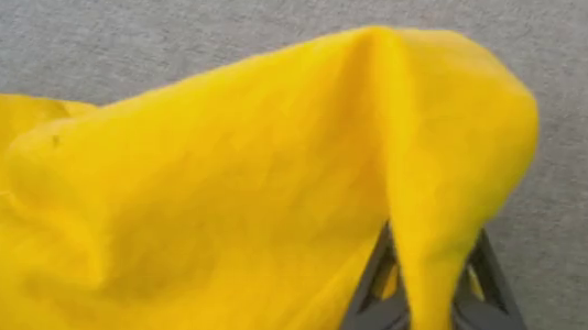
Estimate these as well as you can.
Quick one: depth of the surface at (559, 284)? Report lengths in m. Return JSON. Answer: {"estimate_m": 0.142}
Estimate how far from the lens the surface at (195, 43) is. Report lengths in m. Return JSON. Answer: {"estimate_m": 0.225}
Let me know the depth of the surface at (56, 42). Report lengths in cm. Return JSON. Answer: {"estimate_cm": 24.6}
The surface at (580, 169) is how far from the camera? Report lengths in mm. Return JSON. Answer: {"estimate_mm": 154}
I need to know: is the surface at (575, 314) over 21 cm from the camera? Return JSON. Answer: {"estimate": false}
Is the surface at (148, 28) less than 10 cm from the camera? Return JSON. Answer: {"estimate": false}
